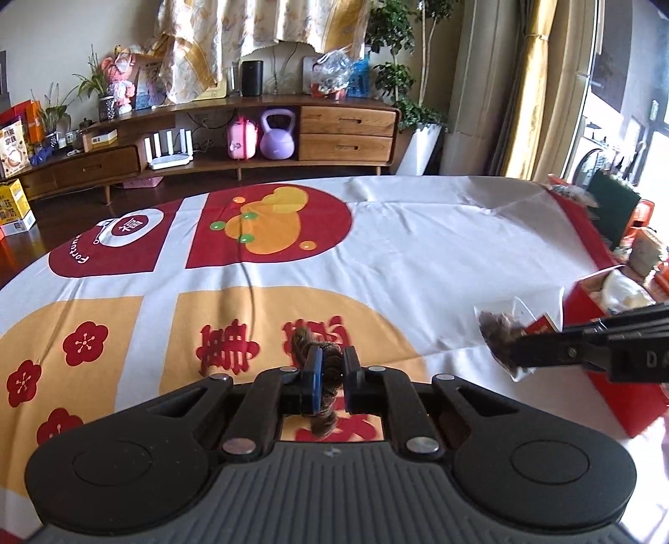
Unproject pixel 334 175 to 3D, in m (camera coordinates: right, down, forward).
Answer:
(0.015, -0.532, 1.563)

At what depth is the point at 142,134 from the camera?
1.256 m

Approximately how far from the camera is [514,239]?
413 millimetres

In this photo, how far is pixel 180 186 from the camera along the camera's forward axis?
1.469 meters

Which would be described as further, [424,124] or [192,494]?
[424,124]

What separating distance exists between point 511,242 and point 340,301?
0.292m

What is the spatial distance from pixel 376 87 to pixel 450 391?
1.790 m

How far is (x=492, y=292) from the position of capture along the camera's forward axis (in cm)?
31.4

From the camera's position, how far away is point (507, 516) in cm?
3.4

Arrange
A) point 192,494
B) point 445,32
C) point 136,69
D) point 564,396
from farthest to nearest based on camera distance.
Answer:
point 445,32 → point 136,69 → point 564,396 → point 192,494

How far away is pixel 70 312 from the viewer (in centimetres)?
23.6

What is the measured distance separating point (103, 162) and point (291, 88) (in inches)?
42.48

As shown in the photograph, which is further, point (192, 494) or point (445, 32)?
point (445, 32)

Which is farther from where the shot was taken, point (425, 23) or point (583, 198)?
point (425, 23)

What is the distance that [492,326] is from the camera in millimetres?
154

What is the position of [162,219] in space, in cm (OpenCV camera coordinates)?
(-22.9, -7.9, 37.7)

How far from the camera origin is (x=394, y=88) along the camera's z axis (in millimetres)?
1421

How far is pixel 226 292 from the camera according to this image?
0.282 metres

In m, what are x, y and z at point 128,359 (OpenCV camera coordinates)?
(-0.165, 0.066, 0.210)

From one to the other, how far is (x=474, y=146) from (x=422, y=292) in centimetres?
156.0

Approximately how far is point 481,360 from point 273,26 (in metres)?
1.617

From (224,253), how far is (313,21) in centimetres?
147.3

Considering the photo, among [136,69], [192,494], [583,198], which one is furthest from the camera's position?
[136,69]
